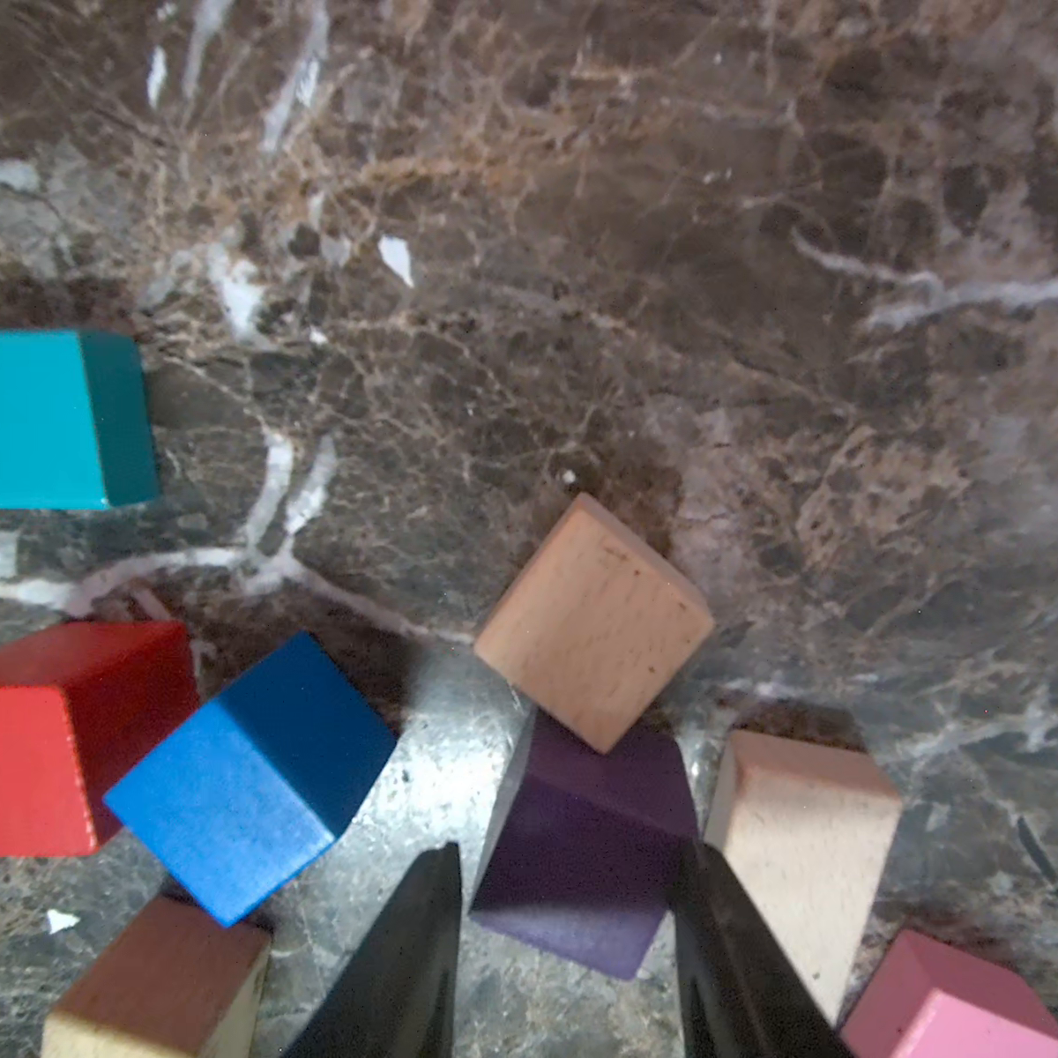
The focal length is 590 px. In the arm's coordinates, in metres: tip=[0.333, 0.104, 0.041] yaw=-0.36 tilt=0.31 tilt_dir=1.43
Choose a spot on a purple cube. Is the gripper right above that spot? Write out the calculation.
Purple cube: at (592, 786)
Spot straight below the gripper: (563, 879)
Error right in the image ≈ 0.004 m
Error up in the image ≈ 0.013 m
Image right, in the arm's axes = (cos(yaw), sin(yaw)) = (cos(-0.36), sin(-0.36)) = (0.936, -0.352)
Image up, in the arm's axes = (-sin(yaw), cos(yaw)) = (0.352, 0.936)
Move = error right · image right + error up · image up = 0.004 · (0.936, -0.352) + 0.013 · (0.352, 0.936) = (0.008, 0.011) m
Goal = tip + move = (0.333, 0.104) + (0.008, 0.011) = (0.341, 0.115) m
Length of the move = √(0.008² + 0.011²) = 0.014 m
Lined up (within 0.02 m)? 0.014 < 0.02, so yes
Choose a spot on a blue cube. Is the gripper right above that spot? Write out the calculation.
Blue cube: at (251, 778)
Spot straight below the gripper: (563, 879)
Error right in the image ≈ -0.051 m
Error up in the image ≈ 0.015 m
Image right, in the arm's axes = (cos(yaw), sin(yaw)) = (cos(-0.36), sin(-0.36)) = (0.936, -0.352)
Image up, in the arm's axes = (-sin(yaw), cos(yaw)) = (0.352, 0.936)
Move = error right · image right + error up · image up = -0.051 · (0.936, -0.352) + 0.015 · (0.352, 0.936) = (-0.042, 0.032) m
Goal = tip + move = (0.333, 0.104) + (-0.042, 0.032) = (0.291, 0.136) m
Length of the move = √((-0.042)² + 0.032²) = 0.053 m
Lined up (within 0.02 m)? 0.053 ≥ 0.02, so no
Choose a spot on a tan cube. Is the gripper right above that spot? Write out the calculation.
Tan cube: at (596, 623)
Spot straight below the gripper: (563, 879)
Error right in the image ≈ 0.004 m
Error up in the image ≈ 0.038 m
Image right, in the arm's axes = (cos(yaw), sin(yaw)) = (cos(-0.36), sin(-0.36)) = (0.936, -0.352)
Image up, in the arm's axes = (-sin(yaw), cos(yaw)) = (0.352, 0.936)
Move = error right · image right + error up · image up = 0.004 · (0.936, -0.352) + 0.038 · (0.352, 0.936) = (0.017, 0.034) m
Goal = tip + move = (0.333, 0.104) + (0.017, 0.034) = (0.350, 0.138) m
Length of the move = √(0.017² + 0.034²) = 0.038 m
Lined up (within 0.02 m)? 0.038 ≥ 0.02, so no
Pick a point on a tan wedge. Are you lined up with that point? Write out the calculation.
Tan wedge: at (801, 841)
Spot straight below the gripper: (563, 879)
Error right in the image ≈ 0.042 m
Error up in the image ≈ -0.001 m
Image right, in the arm's axes = (cos(yaw), sin(yaw)) = (cos(-0.36), sin(-0.36)) = (0.936, -0.352)
Image up, in the arm's axes = (-sin(yaw), cos(yaw)) = (0.352, 0.936)
Move = error right · image right + error up · image up = 0.042 · (0.936, -0.352) + (-0.001) · (0.352, 0.936) = (0.039, -0.016) m
Goal = tip + move = (0.333, 0.104) + (0.039, -0.016) = (0.372, 0.088) m
Length of the move = √(0.039² + (-0.016)²) = 0.042 m
Lined up (within 0.02 m)? 0.042 ≥ 0.02, so no
